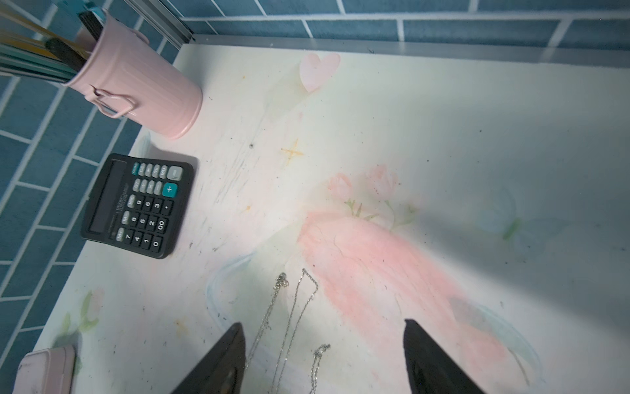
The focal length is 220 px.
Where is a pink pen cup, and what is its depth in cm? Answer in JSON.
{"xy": [132, 84], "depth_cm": 25.3}
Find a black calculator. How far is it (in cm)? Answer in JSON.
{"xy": [141, 190], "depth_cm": 29.7}
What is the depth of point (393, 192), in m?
0.184
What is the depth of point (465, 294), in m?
0.149
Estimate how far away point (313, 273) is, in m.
0.196
